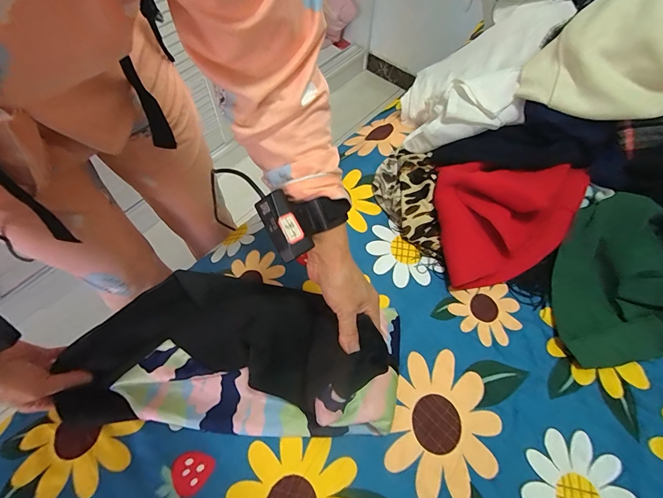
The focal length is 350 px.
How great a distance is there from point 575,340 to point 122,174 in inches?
28.03

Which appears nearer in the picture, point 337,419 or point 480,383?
point 337,419

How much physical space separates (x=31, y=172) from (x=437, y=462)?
0.566m

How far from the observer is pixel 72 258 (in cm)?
50.2

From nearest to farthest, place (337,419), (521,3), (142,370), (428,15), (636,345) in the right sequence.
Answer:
(337,419)
(142,370)
(636,345)
(521,3)
(428,15)

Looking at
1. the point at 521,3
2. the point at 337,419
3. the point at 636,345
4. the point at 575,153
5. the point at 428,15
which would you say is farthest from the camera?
the point at 428,15

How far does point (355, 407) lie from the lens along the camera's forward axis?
0.389 metres

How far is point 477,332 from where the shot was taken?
49.1cm

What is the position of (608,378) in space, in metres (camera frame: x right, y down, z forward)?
(0.370, 0.173, 0.464)

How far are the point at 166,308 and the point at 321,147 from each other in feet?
1.096

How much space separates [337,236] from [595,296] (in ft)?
1.363

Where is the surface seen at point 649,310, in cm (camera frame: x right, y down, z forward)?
(44.1, 8.5, 48.3)

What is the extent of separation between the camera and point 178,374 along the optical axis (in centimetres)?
42.0

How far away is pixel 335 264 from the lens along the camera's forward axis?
1.213 feet

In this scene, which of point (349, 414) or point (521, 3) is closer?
point (349, 414)

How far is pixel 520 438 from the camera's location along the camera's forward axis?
43.0cm

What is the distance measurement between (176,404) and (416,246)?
40.0 centimetres

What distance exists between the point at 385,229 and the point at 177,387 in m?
0.375

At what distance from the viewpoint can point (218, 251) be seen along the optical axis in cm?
60.5

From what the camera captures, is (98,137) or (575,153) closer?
(98,137)

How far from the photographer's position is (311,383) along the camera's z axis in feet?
1.270

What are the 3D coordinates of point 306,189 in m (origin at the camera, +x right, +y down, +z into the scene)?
(-0.025, -0.059, 0.346)

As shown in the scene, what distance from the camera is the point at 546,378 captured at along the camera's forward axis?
465 mm
